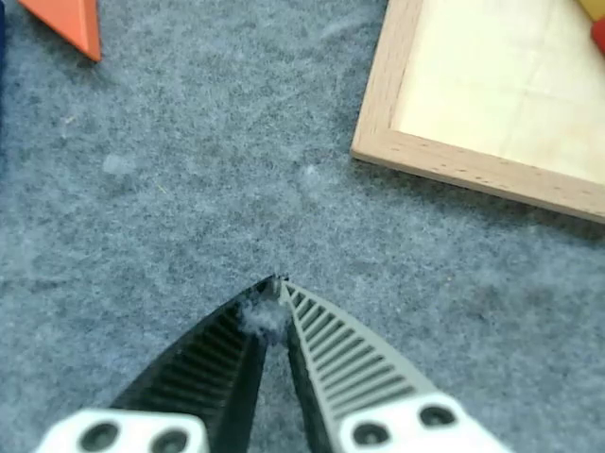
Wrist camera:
Need depth of the spot at x=285, y=109 from the camera.
Answer: 5.4 inches
What's the distance from my viewpoint to the spot at x=423, y=377?
Answer: 3.3 inches
How far back from the lens is the spot at x=256, y=123?
Answer: 5.4 inches
